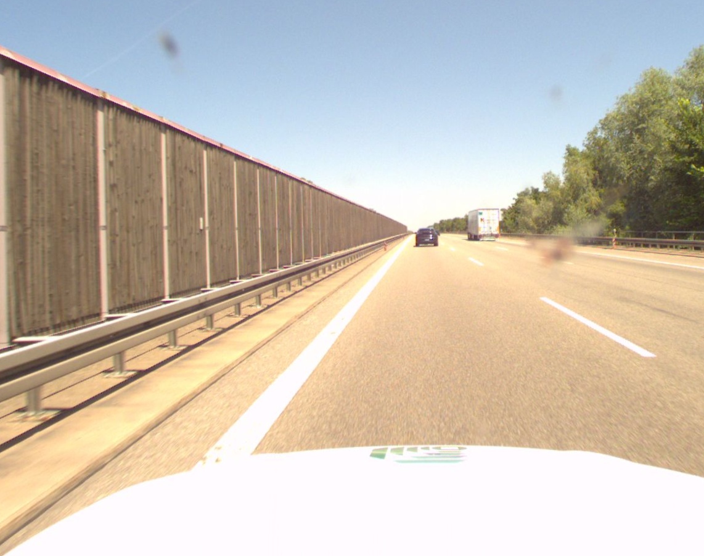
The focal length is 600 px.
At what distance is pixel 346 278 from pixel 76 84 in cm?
1143

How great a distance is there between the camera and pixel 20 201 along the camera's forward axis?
21.9ft

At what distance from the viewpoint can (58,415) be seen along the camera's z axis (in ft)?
16.8

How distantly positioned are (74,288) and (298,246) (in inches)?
545

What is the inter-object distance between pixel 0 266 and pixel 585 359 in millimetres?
6353

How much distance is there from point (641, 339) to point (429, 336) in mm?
2871

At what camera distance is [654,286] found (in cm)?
1496

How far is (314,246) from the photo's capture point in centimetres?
2455

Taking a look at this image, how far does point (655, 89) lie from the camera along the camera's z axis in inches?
1606

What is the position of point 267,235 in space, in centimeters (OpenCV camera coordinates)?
(-225, -121, 1691)

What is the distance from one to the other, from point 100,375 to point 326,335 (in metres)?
3.30

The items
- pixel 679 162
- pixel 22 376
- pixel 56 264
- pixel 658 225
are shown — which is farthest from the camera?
pixel 658 225

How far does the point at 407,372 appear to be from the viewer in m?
6.47

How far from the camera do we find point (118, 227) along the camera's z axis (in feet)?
28.7

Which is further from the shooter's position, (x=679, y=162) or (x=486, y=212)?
(x=486, y=212)

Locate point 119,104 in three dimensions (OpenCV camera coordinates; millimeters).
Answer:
(-3261, -2470, 8706)

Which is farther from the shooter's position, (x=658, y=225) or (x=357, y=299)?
(x=658, y=225)

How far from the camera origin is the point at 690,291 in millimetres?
14081

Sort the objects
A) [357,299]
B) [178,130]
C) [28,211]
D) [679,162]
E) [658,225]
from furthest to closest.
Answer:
[658,225] → [679,162] → [357,299] → [178,130] → [28,211]

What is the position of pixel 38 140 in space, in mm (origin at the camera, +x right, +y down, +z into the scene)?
(-3441, -1535, 6942)

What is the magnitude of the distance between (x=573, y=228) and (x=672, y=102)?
22.9m

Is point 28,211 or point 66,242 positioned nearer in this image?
point 28,211

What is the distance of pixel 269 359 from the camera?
739 cm
